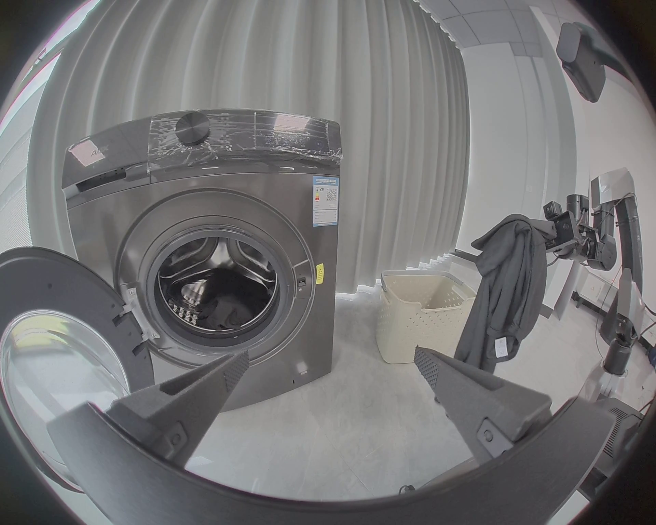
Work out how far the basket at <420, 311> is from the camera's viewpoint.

56.3 cm.

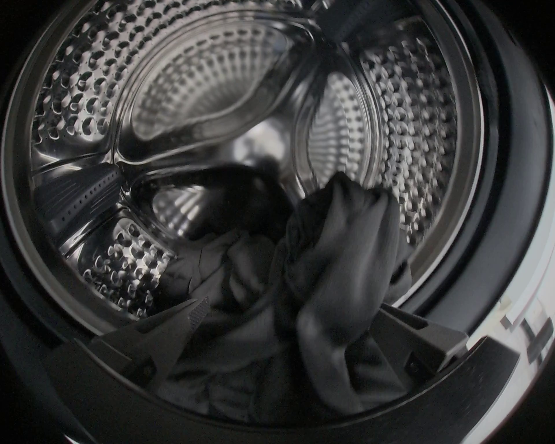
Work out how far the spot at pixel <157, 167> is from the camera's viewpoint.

19.0 cm.

